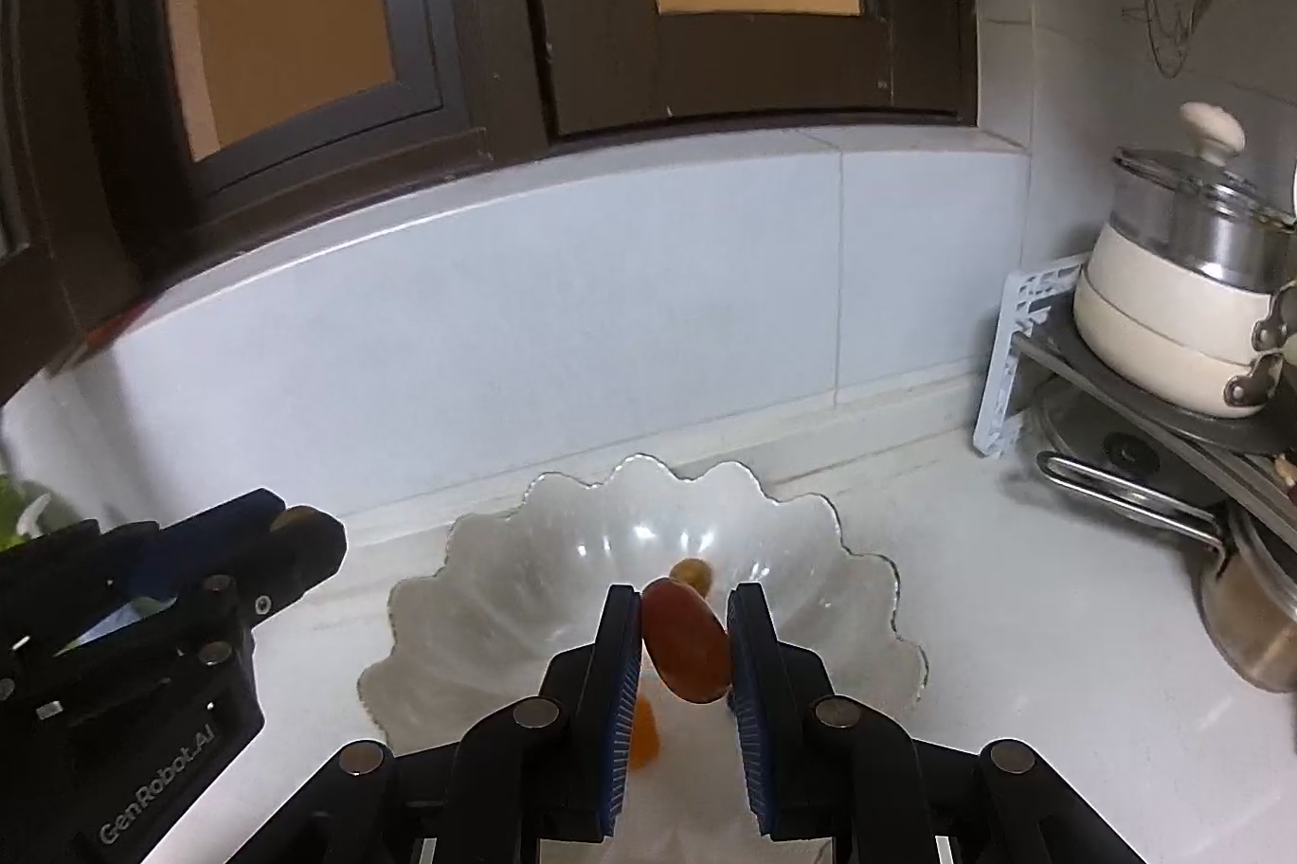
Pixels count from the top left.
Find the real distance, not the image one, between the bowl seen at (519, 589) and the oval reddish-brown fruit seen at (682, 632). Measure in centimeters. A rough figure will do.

about 27 cm

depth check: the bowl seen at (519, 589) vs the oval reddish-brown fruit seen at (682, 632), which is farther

the bowl

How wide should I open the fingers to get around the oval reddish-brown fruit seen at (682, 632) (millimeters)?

about 16 mm

